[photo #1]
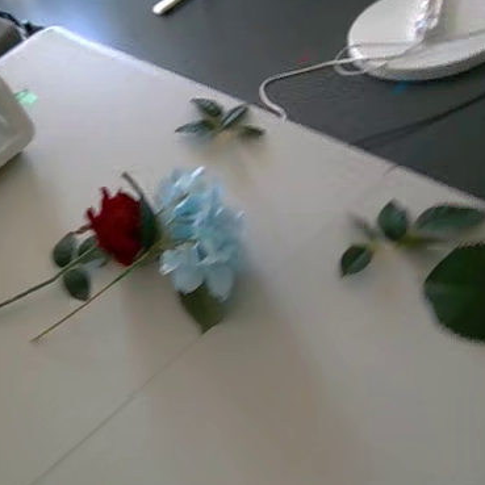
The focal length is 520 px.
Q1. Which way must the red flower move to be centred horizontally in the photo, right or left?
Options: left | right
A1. right

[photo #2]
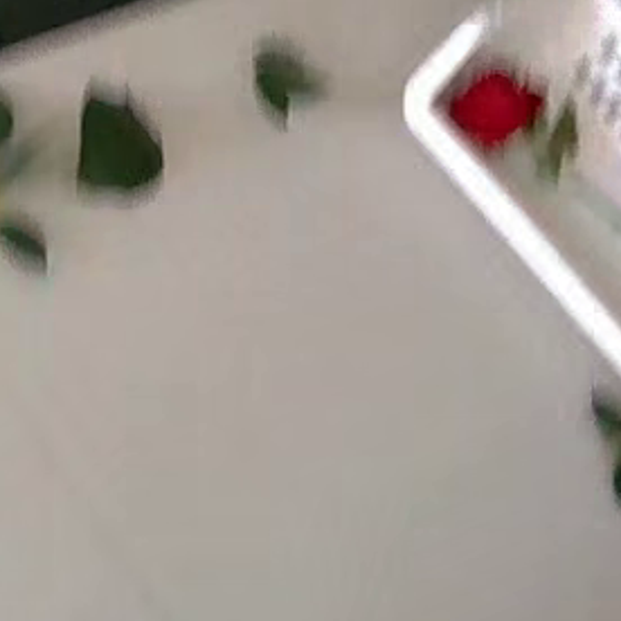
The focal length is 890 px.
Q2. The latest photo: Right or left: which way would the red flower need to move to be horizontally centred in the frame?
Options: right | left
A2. left

